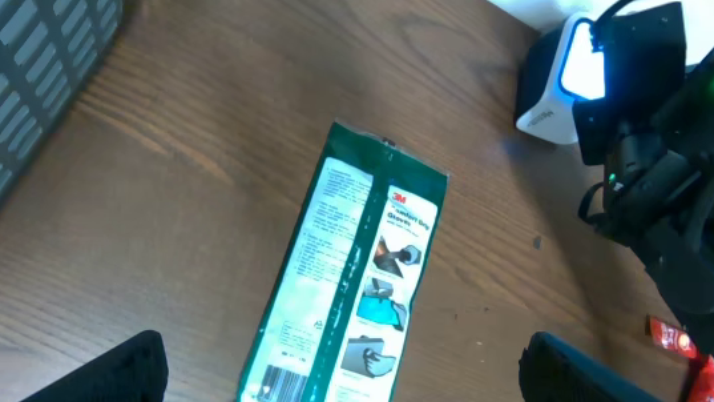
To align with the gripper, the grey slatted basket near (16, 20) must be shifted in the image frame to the right.
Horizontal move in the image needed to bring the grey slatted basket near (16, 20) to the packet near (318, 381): right.
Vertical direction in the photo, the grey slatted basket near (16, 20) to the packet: down.
